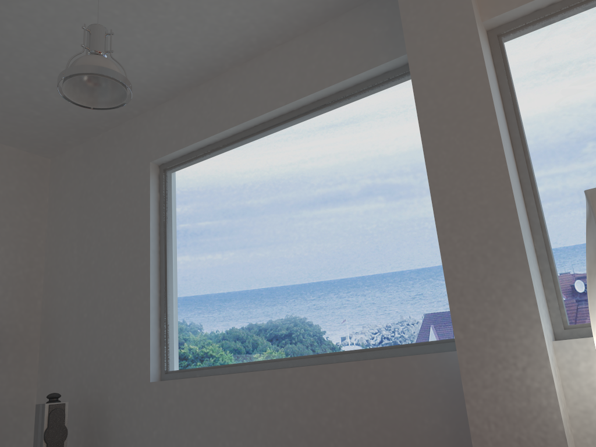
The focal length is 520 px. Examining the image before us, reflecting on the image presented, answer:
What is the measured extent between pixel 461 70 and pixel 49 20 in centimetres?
263

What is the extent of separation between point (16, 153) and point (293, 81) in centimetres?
303

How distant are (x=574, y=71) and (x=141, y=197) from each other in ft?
10.8

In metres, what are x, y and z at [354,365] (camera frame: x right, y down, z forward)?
(0.33, 0.82, 2.99)

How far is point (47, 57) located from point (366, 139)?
238 centimetres

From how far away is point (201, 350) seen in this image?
3833 millimetres

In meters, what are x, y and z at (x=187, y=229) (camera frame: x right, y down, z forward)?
(-0.90, 0.04, 4.17)

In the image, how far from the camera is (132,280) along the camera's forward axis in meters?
4.23

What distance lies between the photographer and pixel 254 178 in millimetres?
3881

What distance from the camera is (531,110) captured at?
284 cm

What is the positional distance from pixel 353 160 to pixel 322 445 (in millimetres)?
1777

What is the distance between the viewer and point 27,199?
5.00 m

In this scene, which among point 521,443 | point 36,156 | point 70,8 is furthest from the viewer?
point 36,156

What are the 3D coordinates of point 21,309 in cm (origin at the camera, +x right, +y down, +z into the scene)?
(-252, 78, 471)

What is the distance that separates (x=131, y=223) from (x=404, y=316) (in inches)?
98.5

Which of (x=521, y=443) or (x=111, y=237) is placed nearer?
(x=521, y=443)

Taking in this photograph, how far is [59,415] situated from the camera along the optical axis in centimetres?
381

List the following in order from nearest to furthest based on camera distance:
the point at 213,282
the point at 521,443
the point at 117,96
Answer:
the point at 521,443 → the point at 117,96 → the point at 213,282

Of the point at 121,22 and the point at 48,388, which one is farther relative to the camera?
the point at 48,388

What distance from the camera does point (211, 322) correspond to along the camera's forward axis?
3.83 m

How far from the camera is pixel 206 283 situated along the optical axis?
3936 mm

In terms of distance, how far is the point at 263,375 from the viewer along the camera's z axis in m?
3.33

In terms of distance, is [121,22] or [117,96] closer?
[117,96]
